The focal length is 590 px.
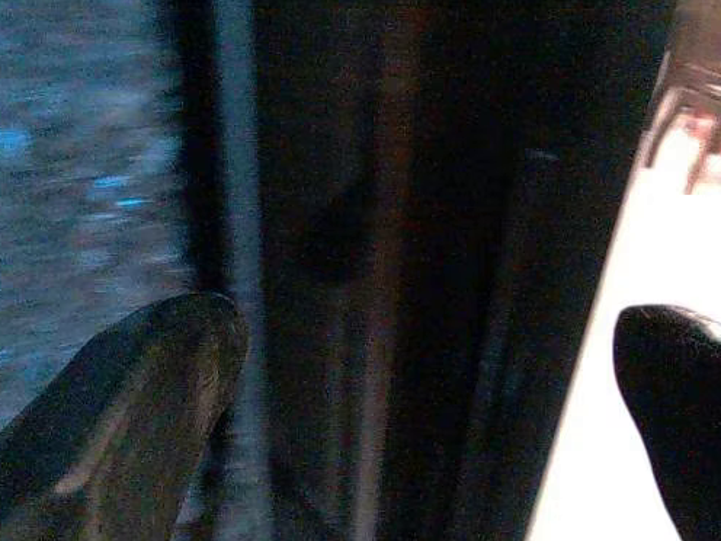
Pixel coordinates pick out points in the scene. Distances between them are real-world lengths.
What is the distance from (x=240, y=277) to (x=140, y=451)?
0.05 metres

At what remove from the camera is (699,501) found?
0.08 meters

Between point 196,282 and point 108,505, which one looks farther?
point 196,282

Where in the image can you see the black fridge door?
[489,279]

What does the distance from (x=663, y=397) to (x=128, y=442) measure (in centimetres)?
7.2

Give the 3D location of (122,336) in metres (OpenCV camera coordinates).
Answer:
(-0.030, 0.008, 0.076)

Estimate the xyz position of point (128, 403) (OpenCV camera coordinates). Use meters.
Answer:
(-0.026, 0.015, 0.067)

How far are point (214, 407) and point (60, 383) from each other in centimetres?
2.7

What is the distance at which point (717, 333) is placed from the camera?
2.95 inches

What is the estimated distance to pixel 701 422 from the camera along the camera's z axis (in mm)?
77

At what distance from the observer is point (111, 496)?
6.1 cm

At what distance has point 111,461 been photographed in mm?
62

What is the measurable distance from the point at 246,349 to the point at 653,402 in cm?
6.5

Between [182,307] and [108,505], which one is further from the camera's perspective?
[182,307]

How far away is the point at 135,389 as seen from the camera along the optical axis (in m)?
0.07

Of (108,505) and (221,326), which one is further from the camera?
(221,326)

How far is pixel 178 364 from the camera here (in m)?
0.08

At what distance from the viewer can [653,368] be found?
3.42 inches
